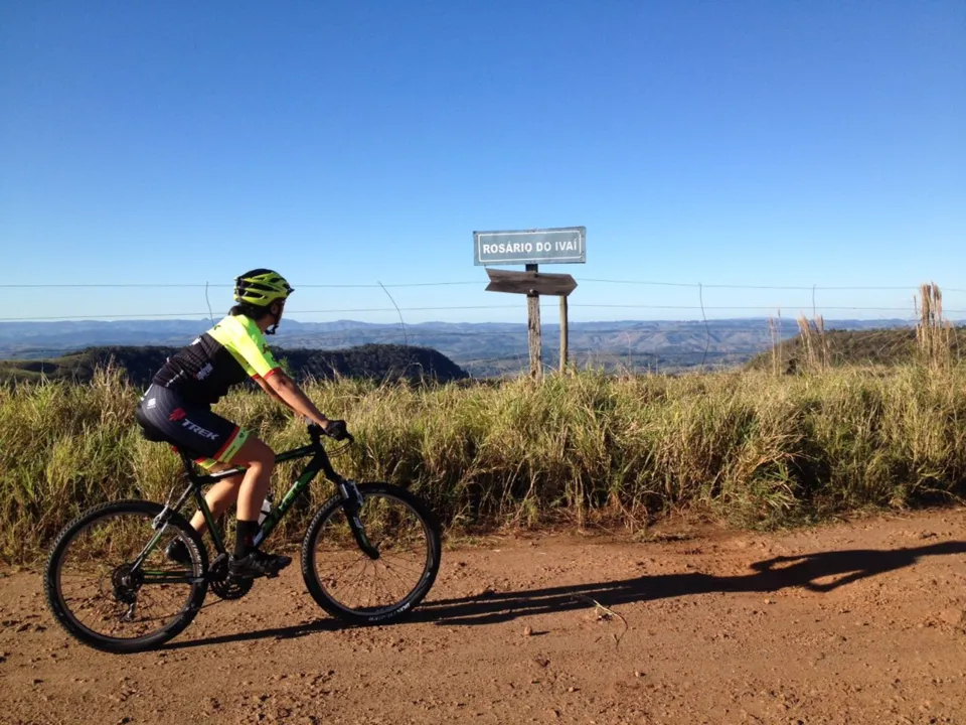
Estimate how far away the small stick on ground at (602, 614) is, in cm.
399.2
